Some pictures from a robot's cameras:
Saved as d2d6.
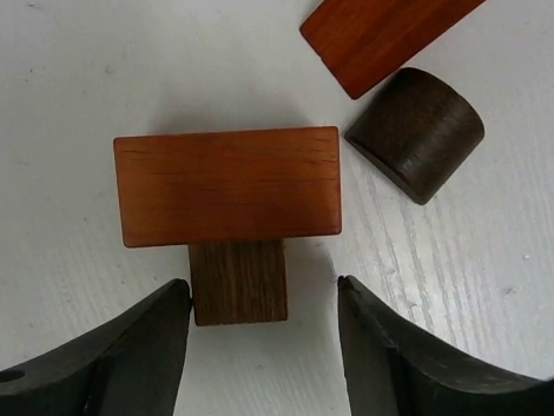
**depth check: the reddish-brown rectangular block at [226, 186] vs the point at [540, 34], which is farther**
the point at [540, 34]

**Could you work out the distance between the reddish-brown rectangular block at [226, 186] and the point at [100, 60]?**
about 6.2 cm

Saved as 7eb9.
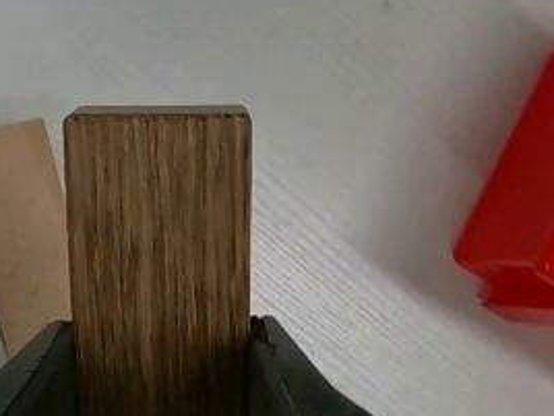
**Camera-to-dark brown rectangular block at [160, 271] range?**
about 13.2 cm

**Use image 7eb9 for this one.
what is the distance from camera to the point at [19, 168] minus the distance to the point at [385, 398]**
about -6.1 cm

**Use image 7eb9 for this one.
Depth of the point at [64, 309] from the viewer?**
about 24.9 cm

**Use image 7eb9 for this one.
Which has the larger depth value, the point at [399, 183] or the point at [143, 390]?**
the point at [399, 183]

